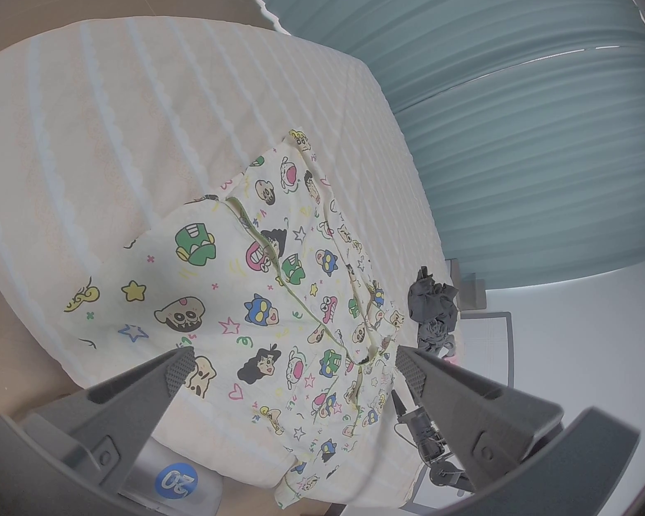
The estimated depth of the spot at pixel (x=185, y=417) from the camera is 173 mm.
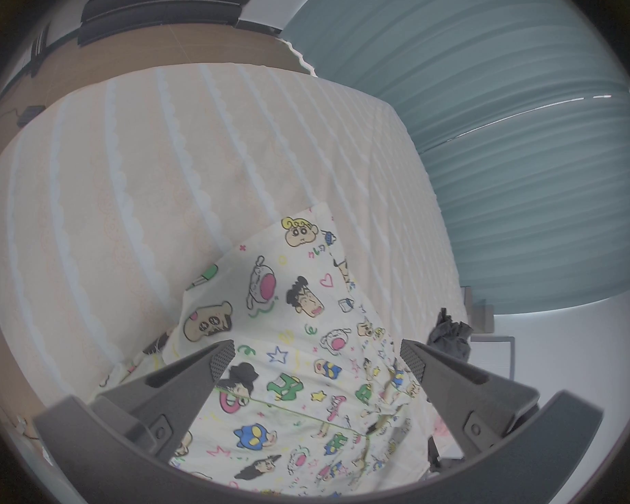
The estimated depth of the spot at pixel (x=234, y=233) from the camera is 191 mm.
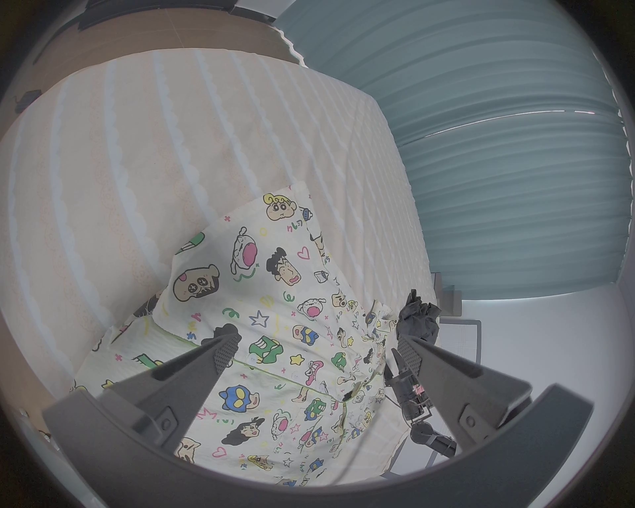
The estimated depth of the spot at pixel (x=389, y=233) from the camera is 586 mm.
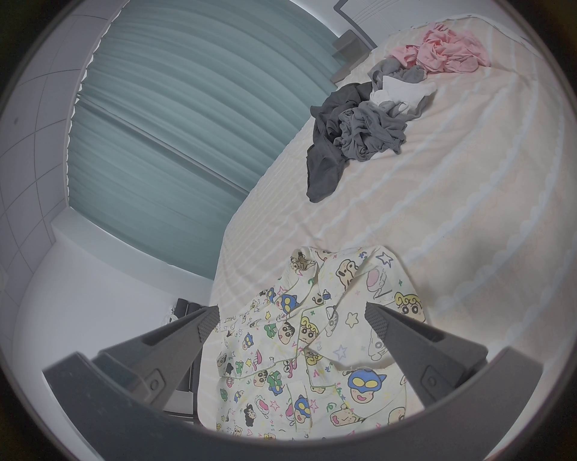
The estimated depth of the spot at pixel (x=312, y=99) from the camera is 1097 mm.
